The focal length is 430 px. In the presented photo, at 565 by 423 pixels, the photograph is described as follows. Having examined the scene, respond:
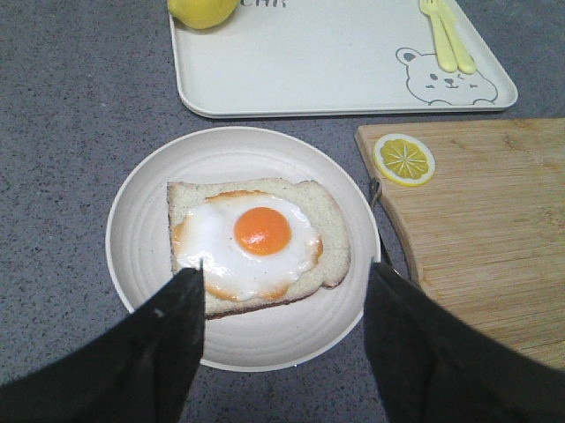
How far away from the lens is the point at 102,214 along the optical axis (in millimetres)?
331

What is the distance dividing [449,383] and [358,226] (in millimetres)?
276

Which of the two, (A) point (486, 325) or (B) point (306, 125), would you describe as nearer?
(A) point (486, 325)

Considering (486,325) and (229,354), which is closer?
(229,354)

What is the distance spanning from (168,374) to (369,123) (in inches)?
15.25

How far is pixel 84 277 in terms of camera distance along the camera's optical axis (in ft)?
0.991

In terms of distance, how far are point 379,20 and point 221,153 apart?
309mm

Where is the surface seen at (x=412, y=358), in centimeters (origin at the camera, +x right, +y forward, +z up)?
(2.6, 8.6, -3.3)

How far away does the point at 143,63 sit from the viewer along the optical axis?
1.409 ft

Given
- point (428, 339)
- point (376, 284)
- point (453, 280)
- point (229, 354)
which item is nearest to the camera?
point (428, 339)

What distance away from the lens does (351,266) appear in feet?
1.093

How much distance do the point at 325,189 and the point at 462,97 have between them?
0.777ft

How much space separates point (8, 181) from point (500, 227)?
40.1cm

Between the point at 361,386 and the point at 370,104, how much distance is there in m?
0.278

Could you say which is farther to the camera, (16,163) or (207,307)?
(16,163)

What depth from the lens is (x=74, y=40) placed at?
1.409 feet

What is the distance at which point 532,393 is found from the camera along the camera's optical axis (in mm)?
63

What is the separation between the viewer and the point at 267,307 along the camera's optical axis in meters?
0.308

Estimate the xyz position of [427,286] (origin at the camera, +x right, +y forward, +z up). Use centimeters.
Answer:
(11.0, 33.0, -7.2)

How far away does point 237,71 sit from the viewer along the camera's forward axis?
446mm

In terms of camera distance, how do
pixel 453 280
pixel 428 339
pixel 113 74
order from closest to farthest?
pixel 428 339 → pixel 453 280 → pixel 113 74

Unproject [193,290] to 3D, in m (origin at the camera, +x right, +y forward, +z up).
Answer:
(-0.021, 0.102, -0.023)

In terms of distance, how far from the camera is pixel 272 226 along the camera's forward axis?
12.54 inches
